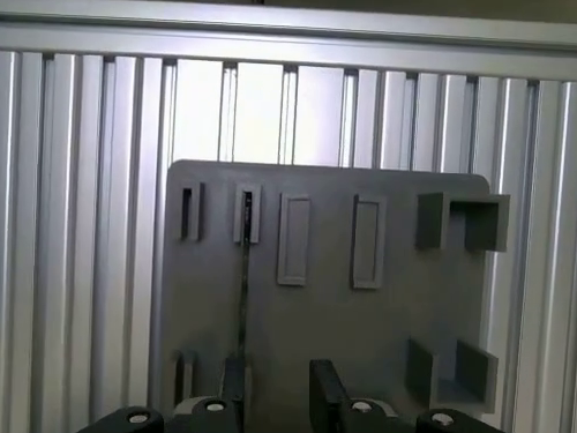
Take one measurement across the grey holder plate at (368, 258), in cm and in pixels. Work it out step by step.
True span ≈ 21.3 cm
Opposite edges: (154, 322), (478, 339)
Span in pixels = √((478 - 154)² + (339 - 322)²) = 324 px
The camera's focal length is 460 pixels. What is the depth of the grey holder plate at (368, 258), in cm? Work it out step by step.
Depth = focal length · true span / span in pixels = 460 · 21.3 / 324 = 30.2 cm
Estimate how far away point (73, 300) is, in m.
0.30
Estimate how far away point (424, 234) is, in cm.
27.9
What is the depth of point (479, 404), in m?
0.26
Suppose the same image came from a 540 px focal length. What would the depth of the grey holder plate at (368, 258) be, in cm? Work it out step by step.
Depth = focal length · true span / span in pixels = 540 · 21.3 / 324 = 35.5 cm
